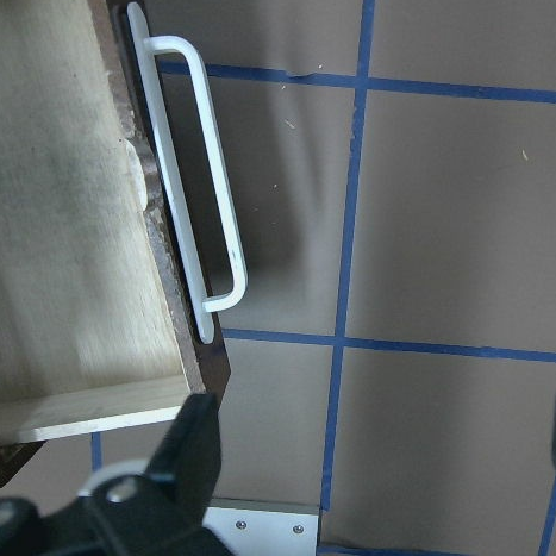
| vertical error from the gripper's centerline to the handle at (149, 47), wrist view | Up: 5.0 in |
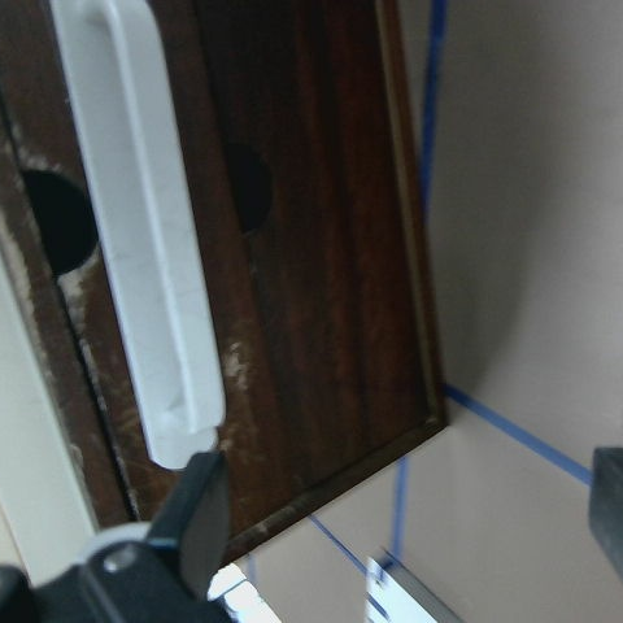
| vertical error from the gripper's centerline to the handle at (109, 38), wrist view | Up: 4.7 in |
